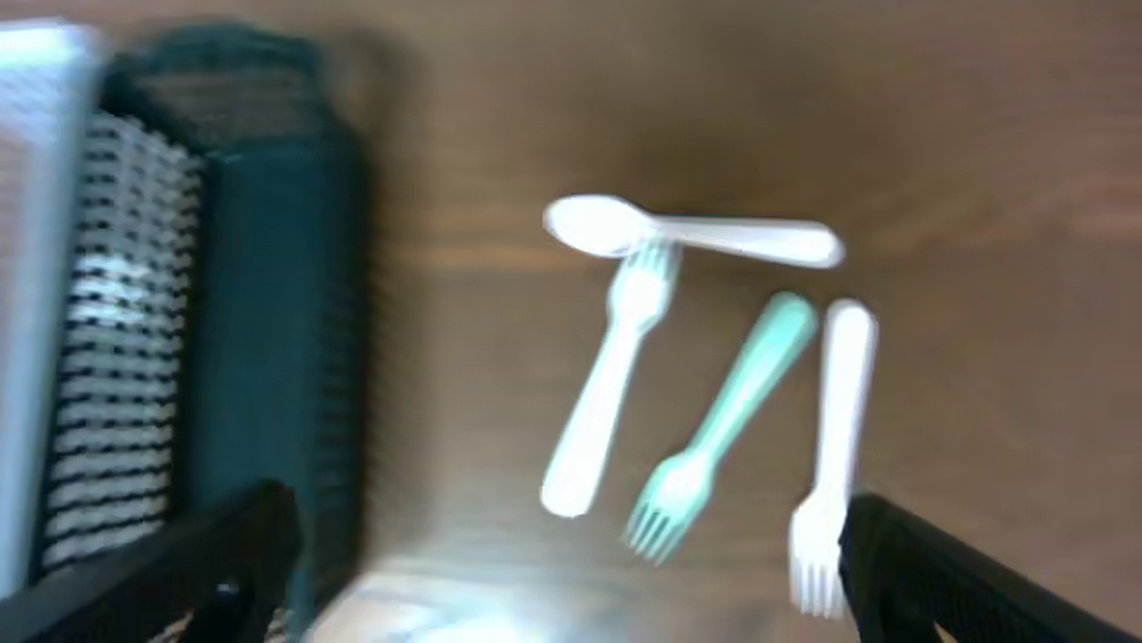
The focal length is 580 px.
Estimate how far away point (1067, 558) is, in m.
0.29
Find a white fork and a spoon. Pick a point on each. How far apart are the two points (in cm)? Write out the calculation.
White fork: at (850, 324), depth ~ 31.7 cm
Spoon: at (596, 222), depth ~ 33.9 cm
Gap across the image ~ 15.1 cm
Depth gap = 33.9 - 31.7 = 2.2 cm
Distance = sqrt(gap across the image**2 + depth gap**2) = sqrt(15.1**2 + 2.2**2) = 15.3 cm
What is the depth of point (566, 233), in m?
0.34
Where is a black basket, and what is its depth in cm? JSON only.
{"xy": [220, 88], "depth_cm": 30.0}
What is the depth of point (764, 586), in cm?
29.8
